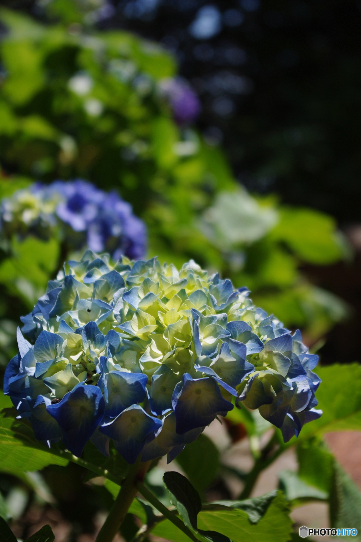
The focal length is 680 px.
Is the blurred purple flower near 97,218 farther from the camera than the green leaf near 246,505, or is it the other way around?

The blurred purple flower

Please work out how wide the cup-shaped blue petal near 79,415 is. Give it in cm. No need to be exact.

3 cm

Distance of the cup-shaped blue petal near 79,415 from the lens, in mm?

305 mm

